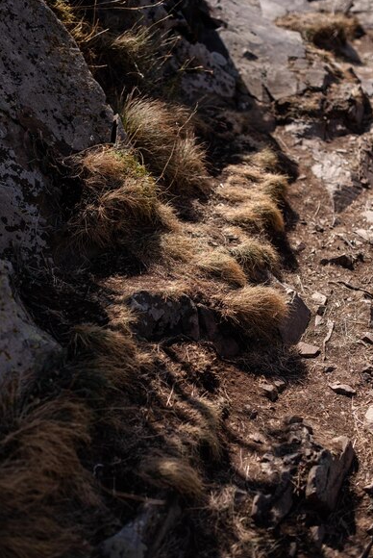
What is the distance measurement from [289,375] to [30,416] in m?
1.92

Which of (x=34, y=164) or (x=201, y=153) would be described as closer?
(x=34, y=164)

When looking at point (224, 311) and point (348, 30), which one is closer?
point (224, 311)

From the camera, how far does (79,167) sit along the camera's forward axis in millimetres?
4666

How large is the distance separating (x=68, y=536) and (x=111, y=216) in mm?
2288

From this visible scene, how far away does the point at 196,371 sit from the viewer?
4.07 meters

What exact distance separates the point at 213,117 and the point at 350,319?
2641mm

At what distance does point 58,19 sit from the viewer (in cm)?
509

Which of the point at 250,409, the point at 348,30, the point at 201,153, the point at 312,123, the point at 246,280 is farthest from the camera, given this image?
the point at 348,30

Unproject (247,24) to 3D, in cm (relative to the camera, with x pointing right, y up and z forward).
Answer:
(76, 317, 844)

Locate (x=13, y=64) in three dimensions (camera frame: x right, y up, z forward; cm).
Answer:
(-121, 150, 473)

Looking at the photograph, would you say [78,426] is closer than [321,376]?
Yes

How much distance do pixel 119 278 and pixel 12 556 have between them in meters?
1.94

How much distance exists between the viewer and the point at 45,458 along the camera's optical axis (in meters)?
3.10

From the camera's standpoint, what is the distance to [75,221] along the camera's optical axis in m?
4.49

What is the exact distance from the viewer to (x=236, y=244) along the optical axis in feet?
16.8

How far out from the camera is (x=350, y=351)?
477 centimetres

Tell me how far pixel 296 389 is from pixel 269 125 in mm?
3463

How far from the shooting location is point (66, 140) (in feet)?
15.6

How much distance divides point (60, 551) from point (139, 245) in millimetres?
2243

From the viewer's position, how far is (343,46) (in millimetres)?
9021

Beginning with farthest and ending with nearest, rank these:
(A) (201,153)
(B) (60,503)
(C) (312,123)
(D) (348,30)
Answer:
(D) (348,30) > (C) (312,123) > (A) (201,153) > (B) (60,503)

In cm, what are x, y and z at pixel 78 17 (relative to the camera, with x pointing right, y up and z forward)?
(-93, 225, 584)
